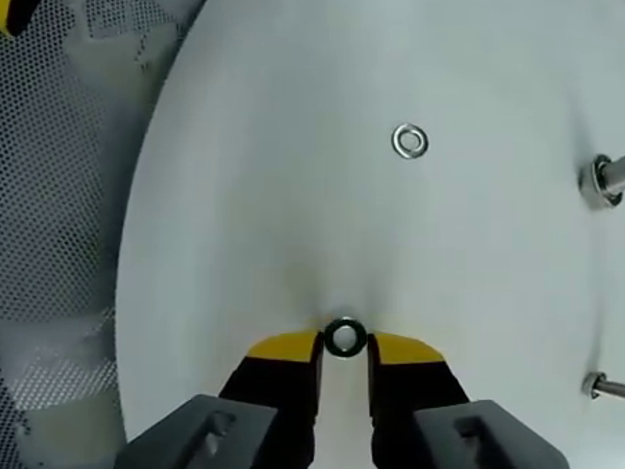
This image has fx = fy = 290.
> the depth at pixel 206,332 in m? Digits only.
0.129
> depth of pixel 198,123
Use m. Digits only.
0.148
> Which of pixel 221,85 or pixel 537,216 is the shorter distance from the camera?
pixel 537,216
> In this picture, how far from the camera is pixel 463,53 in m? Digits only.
0.144
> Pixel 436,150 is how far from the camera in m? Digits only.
0.135
